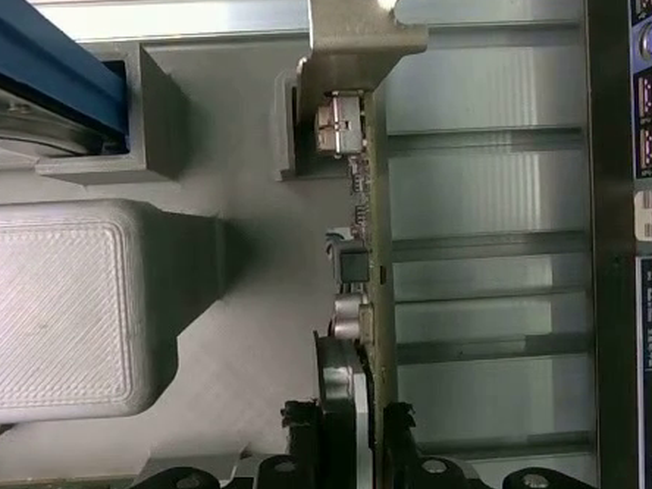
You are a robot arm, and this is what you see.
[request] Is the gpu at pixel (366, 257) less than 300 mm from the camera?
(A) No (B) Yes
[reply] (B)
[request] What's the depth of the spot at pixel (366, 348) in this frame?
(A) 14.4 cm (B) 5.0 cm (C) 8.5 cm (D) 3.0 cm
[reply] (A)
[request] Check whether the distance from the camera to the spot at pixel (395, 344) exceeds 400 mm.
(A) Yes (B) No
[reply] (B)
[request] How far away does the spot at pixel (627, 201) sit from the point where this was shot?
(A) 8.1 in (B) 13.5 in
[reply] (A)
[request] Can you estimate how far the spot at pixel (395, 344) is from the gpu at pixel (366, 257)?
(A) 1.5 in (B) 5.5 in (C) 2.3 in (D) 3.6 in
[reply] (D)
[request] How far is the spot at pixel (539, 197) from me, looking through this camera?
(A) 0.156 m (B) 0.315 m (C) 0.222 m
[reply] (C)
